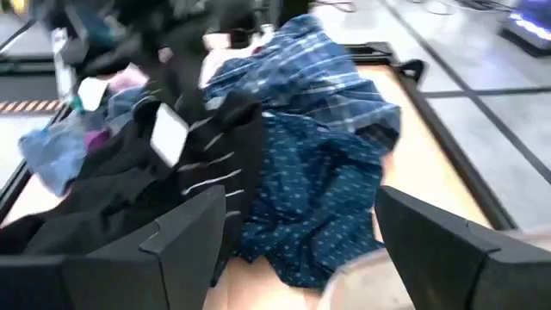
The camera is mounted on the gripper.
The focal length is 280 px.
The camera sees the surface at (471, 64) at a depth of 228 cm.
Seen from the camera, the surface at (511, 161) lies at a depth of 159 cm.
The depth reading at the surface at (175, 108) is 27 cm.
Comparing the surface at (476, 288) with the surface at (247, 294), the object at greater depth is the surface at (247, 294).
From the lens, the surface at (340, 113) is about 43 cm away.
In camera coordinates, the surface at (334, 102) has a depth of 42 cm.
